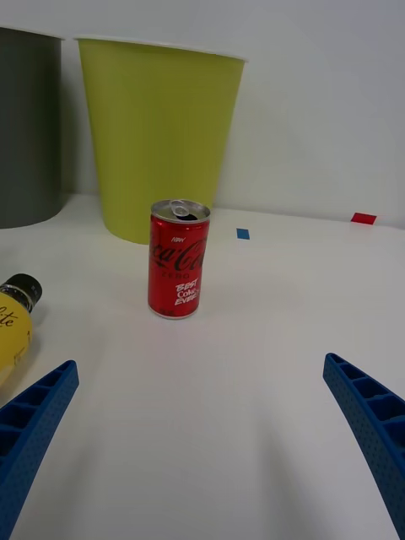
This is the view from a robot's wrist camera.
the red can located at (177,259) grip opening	4.9 centimetres
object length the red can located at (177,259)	11.2 centimetres
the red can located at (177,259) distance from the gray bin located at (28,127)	27.5 centimetres
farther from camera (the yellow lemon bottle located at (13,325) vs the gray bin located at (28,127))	The gray bin
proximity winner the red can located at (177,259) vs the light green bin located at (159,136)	The red can
